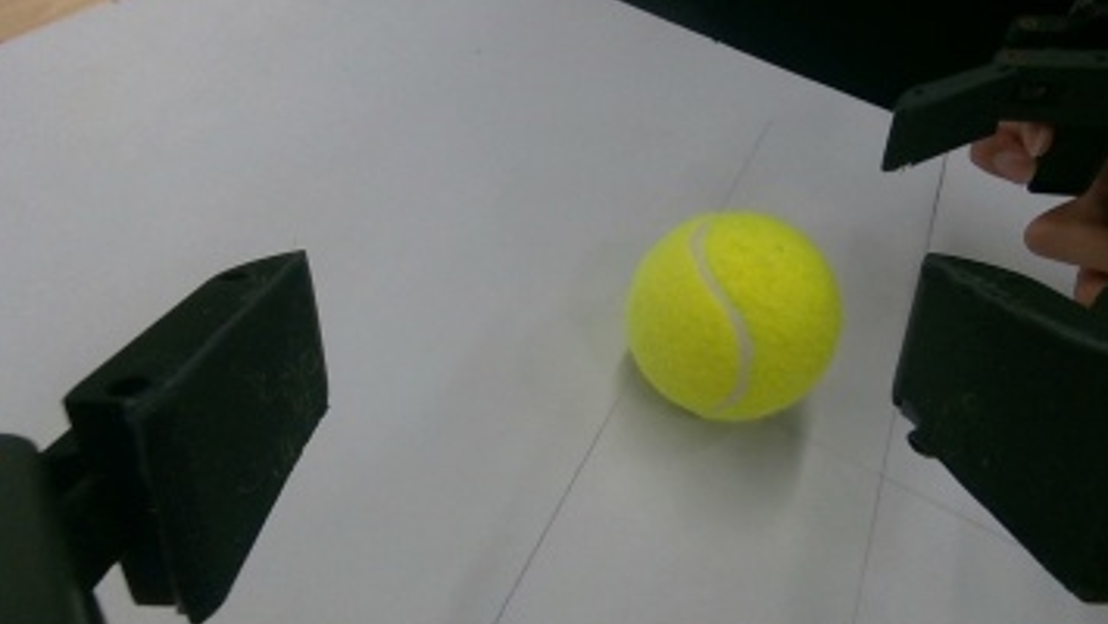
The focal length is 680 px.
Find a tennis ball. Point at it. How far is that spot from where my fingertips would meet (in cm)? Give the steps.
Where the fingertips would meet: pixel (597, 316), depth ≈ 10.8 cm
Tennis ball: pixel (735, 310), depth ≈ 18.8 cm
Ahead = object depth − fingertip depth = 18.8 − 10.8 = 8.0 cm
Right of the fingertips ≈ 4.2 cm
Down from the fingertips ≈ -0.5 cm
Straight-line distance = √(ahead² + right² + down²) = √(8.0² + 4.2² + (-0.5)²) = 9.0 cm
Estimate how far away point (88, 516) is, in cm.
6.5
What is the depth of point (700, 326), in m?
0.191
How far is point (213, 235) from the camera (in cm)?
24.2
